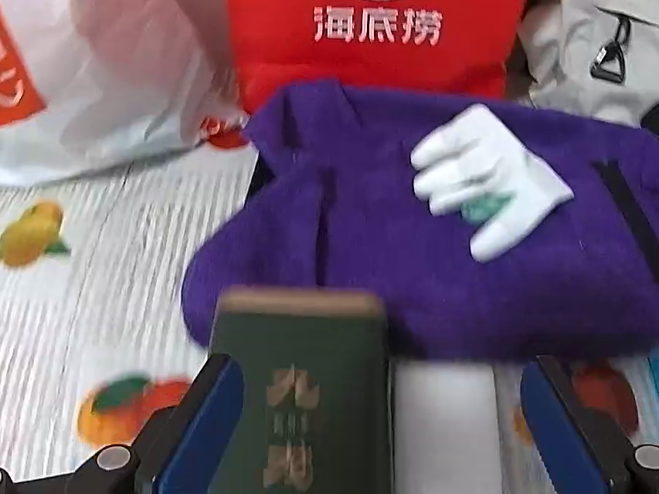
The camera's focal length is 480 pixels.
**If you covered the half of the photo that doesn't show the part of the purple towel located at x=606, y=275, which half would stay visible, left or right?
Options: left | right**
right

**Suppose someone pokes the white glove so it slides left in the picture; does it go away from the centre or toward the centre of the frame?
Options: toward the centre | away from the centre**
toward the centre

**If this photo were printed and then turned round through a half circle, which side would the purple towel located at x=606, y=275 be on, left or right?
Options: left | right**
left

